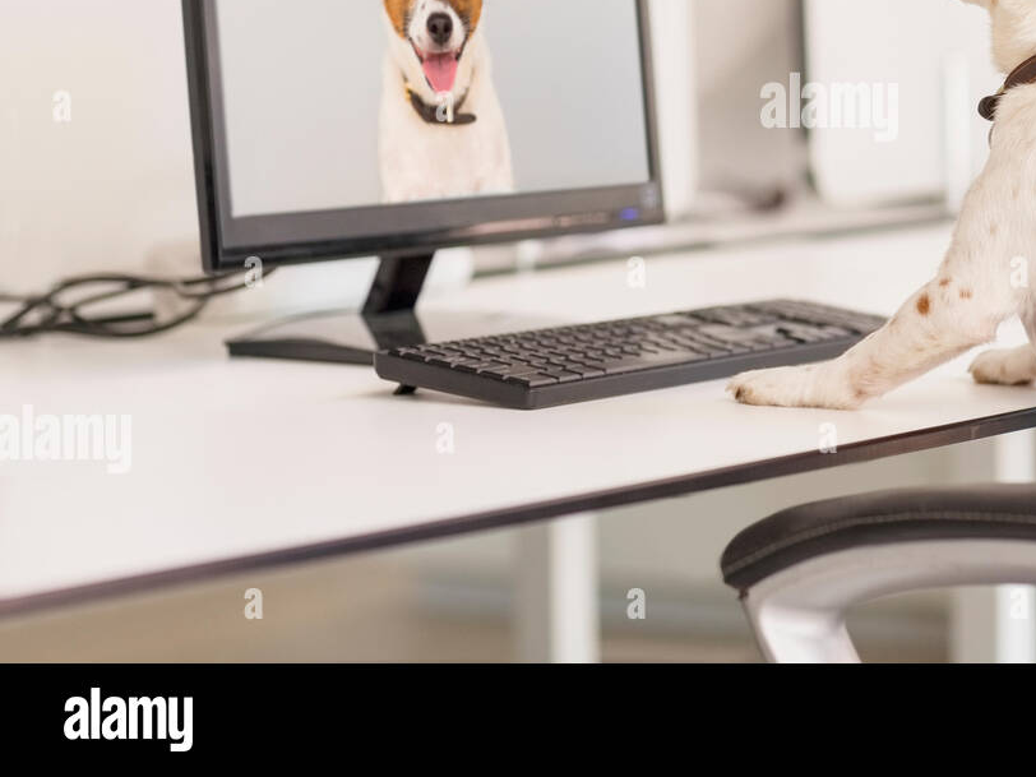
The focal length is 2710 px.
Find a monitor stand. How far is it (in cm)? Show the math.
Position in the image: (370, 323)
Endpoints: (225, 342), (542, 319)
Apparent size = sqrt((542 - 225)**2 + (342 - 319)**2) = 318 px
True size ~ 21.9 cm
Depth = focal length * true size / apparent size = 2710 * 21.9 / 318 = 186.6 cm
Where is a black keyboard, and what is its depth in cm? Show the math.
Position in the image: (624, 354)
Endpoints: (380, 374), (883, 319)
Apparent size = sqrt((883 - 380)**2 + (374 - 319)**2) = 506 px
True size ~ 31.9 cm
Depth = focal length * true size / apparent size = 2710 * 31.9 / 506 = 170.8 cm
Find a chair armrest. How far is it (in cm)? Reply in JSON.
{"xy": [1023, 550], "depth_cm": 137.8}
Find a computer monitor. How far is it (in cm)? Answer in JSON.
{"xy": [410, 31], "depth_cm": 185.5}
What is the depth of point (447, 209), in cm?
186.7
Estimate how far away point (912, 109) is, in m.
2.368
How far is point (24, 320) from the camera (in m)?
1.922
